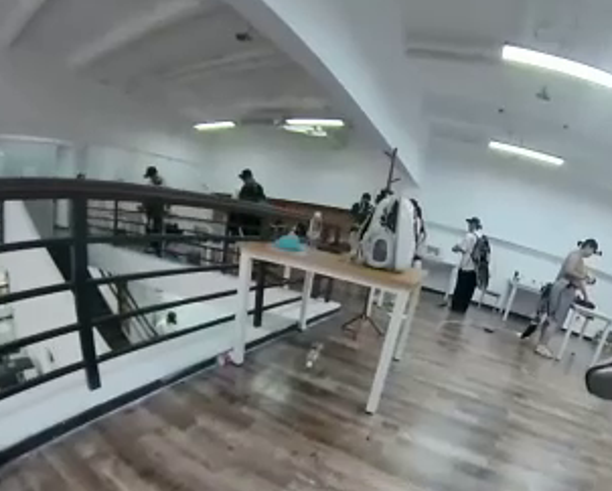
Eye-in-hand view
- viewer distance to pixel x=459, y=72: 160.1 in
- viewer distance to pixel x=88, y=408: 42.4 in
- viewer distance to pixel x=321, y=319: 120.8 in
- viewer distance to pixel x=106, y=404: 45.2 in
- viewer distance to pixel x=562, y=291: 127.2 in
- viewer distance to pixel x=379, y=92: 136.9 in
